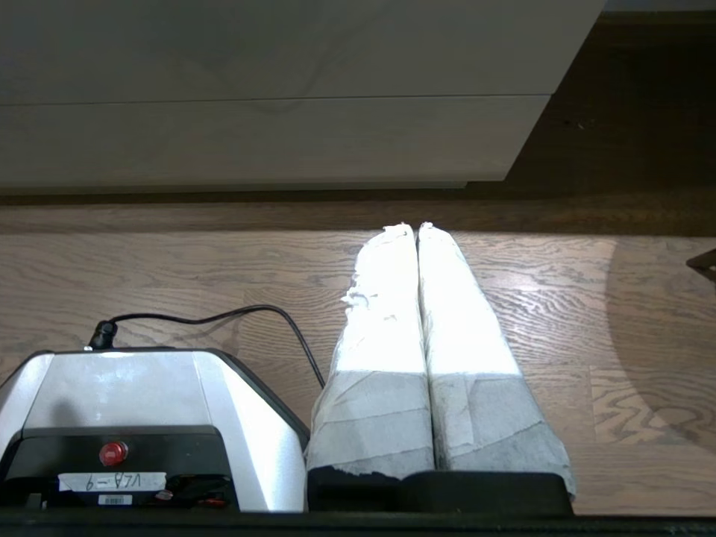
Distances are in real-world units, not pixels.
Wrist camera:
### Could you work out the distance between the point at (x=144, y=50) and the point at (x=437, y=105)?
34.0 centimetres or so.

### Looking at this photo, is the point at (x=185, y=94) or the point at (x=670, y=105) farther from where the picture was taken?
My answer is the point at (x=670, y=105).

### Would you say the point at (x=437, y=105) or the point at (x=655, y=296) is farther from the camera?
That would be the point at (x=655, y=296).

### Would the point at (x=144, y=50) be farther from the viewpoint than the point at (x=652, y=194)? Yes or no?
no

